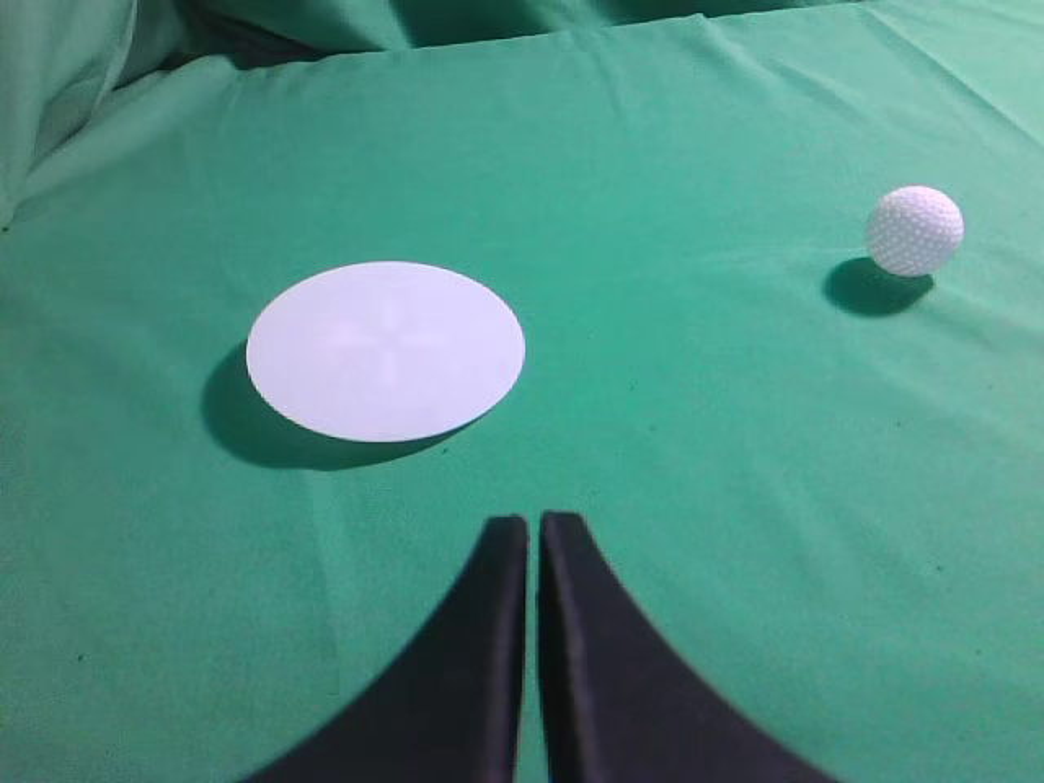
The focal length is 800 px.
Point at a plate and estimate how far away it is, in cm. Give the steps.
Pixel: (387, 349)
Edge pixels: (247, 351), (524, 351)
Size in the image = 524 - 247 = 277 px
Actual size ≈ 10.8 cm
Depth = focal length · actual size / size in the image = 800 · 10.8 / 277 = 31.2 cm
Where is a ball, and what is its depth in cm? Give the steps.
Pixel: (914, 229)
Edge pixels: (880, 199), (945, 263)
Size in the image = √((945 - 880)² + (263 - 199)²) = 91 px
Actual size ≈ 3.7 cm
Depth = focal length · actual size / size in the image = 800 · 3.7 / 91 = 32.5 cm
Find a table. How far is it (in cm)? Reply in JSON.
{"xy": [703, 426], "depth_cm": 28.8}
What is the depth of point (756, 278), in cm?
35.4
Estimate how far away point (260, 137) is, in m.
0.49
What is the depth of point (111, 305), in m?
0.36
